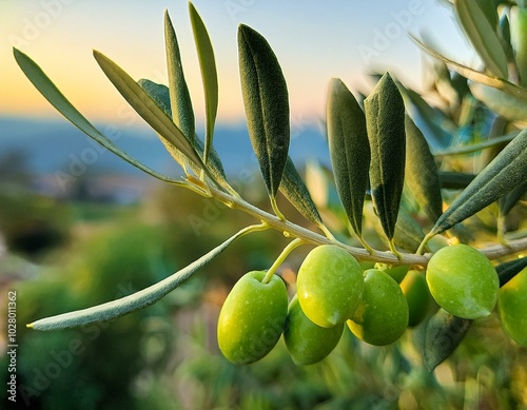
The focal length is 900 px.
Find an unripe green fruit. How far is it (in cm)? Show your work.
Position in the image: (252, 317)
Opposite edges: (234, 363), (273, 275)
Apparent size = sqrt((273 - 234)^2 + (363 - 275)^2) = 96 px
Actual size: about 2.3 cm
Distance from the camera = focal length * actual size / apparent size = 900 * 2.3 / 96 = 21.6 cm
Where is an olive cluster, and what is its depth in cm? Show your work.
Position in the image: (312, 310)
Opposite edges: (217, 329), (420, 285)
Apparent size = sqrt((420 - 217)^2 + (329 - 285)^2) = 208 px
Actual size: about 5.0 cm
Distance from the camera = focal length * actual size / apparent size = 900 * 5.0 / 208 = 21.6 cm
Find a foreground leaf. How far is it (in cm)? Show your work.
Position in the image: (133, 298)
Opposite edges: (27, 326), (249, 229)
Apparent size = sqrt((249 - 27)^2 + (326 - 229)^2) = 242 px
Actual size: about 5.9 cm
Distance from the camera = focal length * actual size / apparent size = 900 * 5.9 / 242 = 21.9 cm
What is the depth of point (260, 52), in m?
0.21
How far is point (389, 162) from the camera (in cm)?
22.5
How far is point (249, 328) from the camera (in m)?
0.22
